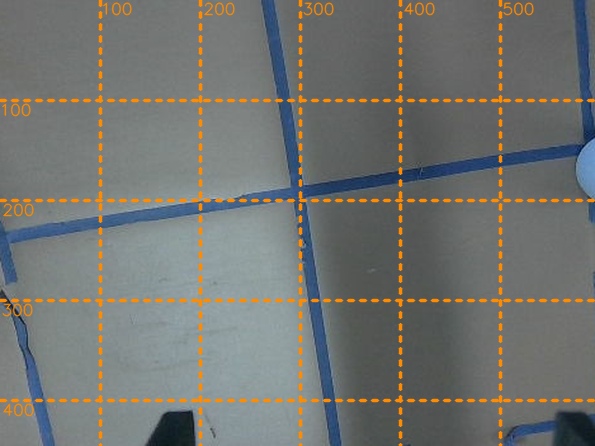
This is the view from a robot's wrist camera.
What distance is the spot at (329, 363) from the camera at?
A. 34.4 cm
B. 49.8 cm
B

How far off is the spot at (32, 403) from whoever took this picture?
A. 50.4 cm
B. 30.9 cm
A

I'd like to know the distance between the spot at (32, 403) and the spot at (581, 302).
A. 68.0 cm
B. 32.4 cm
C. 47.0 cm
C

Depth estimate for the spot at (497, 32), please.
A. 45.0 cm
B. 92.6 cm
A

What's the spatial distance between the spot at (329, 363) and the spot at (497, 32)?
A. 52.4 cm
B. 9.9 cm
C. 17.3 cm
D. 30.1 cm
D

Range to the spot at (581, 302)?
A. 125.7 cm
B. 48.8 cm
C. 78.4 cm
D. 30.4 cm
B

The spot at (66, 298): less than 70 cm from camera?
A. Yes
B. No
A

